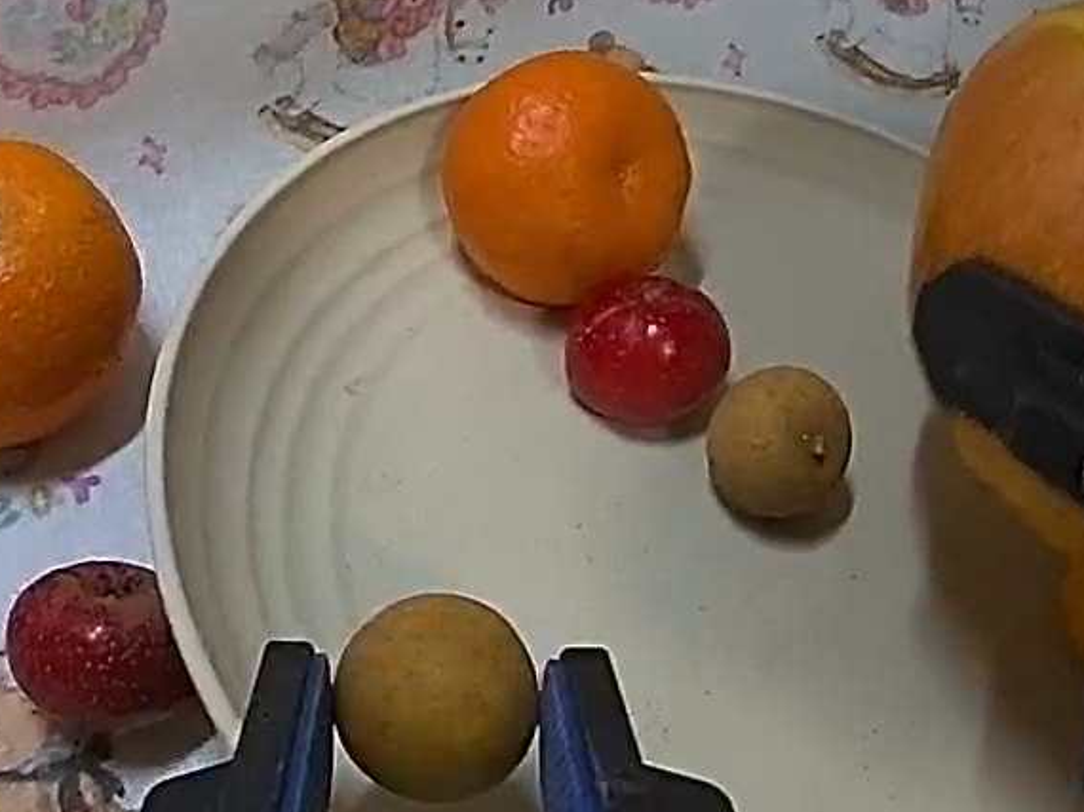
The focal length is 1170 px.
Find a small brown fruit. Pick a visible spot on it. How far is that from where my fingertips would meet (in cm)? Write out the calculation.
Where the fingertips would meet: pixel (417, 683), depth ≈ 13.1 cm
Small brown fruit: pixel (434, 698), depth ≈ 11.6 cm
Ahead = object depth - fingertip depth = 11.6 - 13.1 = -1.5 cm
Right of the fingertips ≈ 0.2 cm
Down from the fingertips ≈ -0.2 cm
Distance = √(ahead² + right² + down²) = √((-1.5)² + 0.2² + (-0.2)²) = 1.5 cm
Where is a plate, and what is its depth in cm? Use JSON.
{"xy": [430, 442], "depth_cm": 19.3}
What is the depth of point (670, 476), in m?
0.19
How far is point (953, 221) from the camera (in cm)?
14.0
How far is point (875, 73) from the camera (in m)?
0.26
